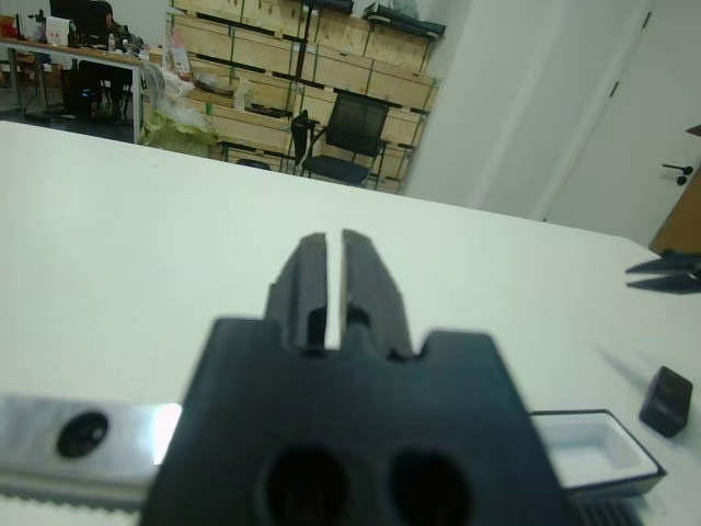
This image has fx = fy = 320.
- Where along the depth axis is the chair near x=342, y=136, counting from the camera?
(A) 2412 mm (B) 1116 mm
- (A)
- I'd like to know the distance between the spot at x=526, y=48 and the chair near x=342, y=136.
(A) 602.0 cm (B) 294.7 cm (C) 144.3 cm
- (C)
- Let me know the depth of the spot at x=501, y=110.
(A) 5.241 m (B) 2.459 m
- (B)
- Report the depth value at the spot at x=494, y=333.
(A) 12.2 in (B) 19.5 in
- (A)
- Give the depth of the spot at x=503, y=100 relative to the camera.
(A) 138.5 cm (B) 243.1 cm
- (B)
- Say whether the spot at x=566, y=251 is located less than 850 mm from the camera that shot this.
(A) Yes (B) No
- (A)
